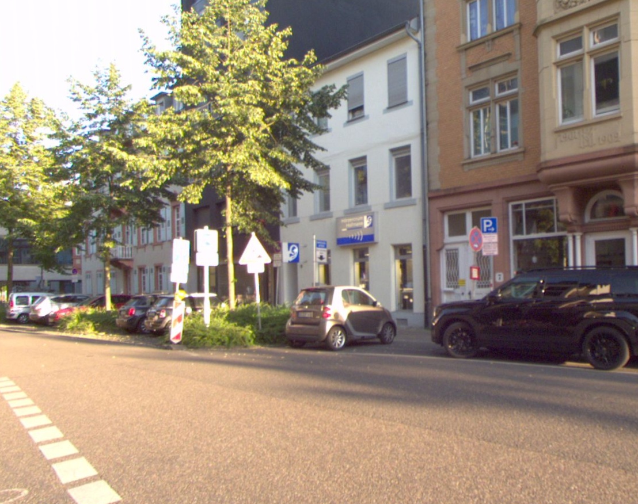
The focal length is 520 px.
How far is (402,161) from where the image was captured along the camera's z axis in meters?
18.5

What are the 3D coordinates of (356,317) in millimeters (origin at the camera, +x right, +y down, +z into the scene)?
(1012, 1608, 12743)

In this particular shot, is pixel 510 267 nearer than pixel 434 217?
Yes

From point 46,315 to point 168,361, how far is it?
18.1 m

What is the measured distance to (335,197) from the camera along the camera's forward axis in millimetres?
20987

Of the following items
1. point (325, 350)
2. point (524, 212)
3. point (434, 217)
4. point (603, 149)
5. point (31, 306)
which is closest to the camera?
point (603, 149)

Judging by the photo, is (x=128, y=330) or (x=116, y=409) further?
(x=128, y=330)

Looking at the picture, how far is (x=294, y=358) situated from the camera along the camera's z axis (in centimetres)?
1196

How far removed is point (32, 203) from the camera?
3503cm

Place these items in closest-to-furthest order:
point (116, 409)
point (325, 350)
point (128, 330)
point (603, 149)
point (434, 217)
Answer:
point (116, 409) < point (603, 149) < point (325, 350) < point (434, 217) < point (128, 330)

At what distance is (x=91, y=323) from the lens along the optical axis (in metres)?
22.3

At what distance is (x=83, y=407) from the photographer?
7912 mm

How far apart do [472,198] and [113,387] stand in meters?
11.1

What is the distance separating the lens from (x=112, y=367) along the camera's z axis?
38.9ft

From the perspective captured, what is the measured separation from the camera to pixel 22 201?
3505 centimetres

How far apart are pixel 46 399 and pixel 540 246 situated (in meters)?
14.2

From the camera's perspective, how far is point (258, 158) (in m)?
16.7

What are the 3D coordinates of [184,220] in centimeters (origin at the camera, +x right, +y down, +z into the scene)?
(-709, -172, 3099)

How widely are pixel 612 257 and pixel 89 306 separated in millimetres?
21690

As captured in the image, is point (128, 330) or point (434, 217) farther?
point (128, 330)

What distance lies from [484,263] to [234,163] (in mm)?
7966

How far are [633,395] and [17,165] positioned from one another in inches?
1527

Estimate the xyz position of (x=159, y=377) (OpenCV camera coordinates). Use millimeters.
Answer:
(-2755, 2284, 9934)
